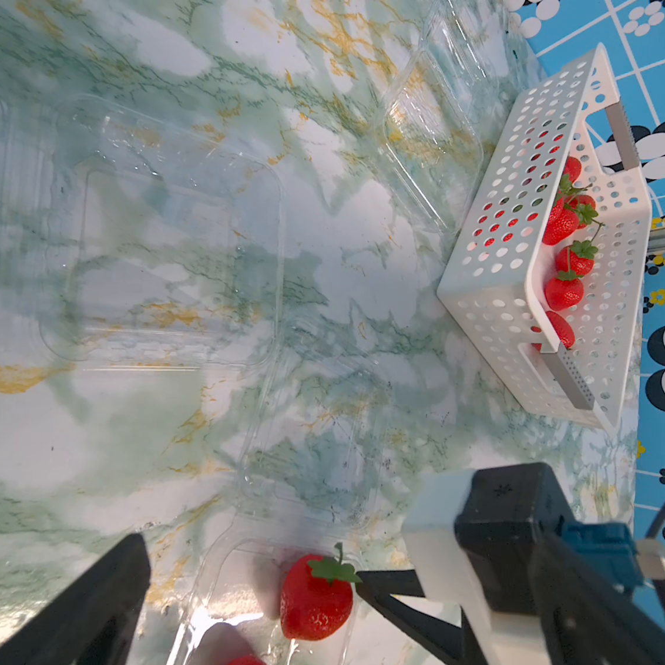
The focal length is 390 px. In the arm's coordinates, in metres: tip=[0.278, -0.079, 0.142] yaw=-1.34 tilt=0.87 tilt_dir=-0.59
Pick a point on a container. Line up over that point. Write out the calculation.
Container: at (232, 585)
Going straight down, the gripper lands at: (158, 460)
Error right in the image: about 0.041 m
Error up in the image: about -0.068 m
Image right, in the arm's axes = (cos(yaw), sin(yaw)) = (cos(-1.34), sin(-1.34)) = (0.229, -0.973)
Image up, in the arm's axes = (-sin(yaw), cos(yaw)) = (0.973, 0.229)
Move = error right * image right + error up * image up = 0.041 * (0.229, -0.973) + (-0.068) * (0.973, 0.229) = (-0.057, -0.055) m
New position = tip + move = (0.278, -0.079) + (-0.057, -0.055) = (0.221, -0.134) m
Distance to move = sqrt((-0.057)^2 + (-0.055)^2) = 0.079 m
Lined up already (within 0.02 m)? 0.079 >= 0.02, so no
